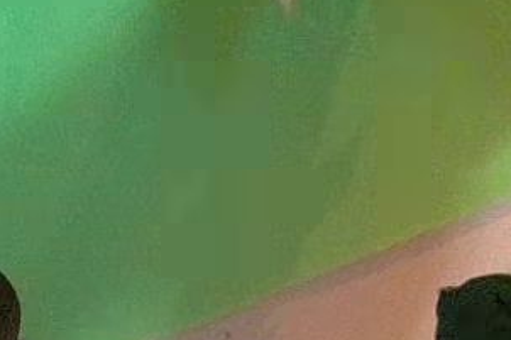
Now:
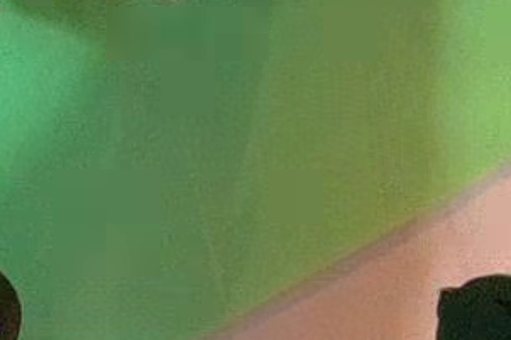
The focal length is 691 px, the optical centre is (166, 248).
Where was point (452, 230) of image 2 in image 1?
[488, 240]
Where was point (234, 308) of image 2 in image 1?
[261, 288]
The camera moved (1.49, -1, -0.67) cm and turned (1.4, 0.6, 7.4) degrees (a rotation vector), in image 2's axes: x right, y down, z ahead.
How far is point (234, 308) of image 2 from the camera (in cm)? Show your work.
In image 1: (261, 288)
Lens distortion: small
With the camera's turn undone = (261, 288) rotated by (-1.4, -0.6, -7.4) degrees = (259, 293)
Shift in x = 259 - 234 = 25 px
Pixels from centre = 259 - 166 = 93 px
Depth = (focal length * move right - pixels from centre * move ahead) / shift = (691 * 1.49 - 93 * (-0.67)) / 25 = (1029.59 - (-62.31)) / 25 = 1091.9 / 25 = 43.7 cm
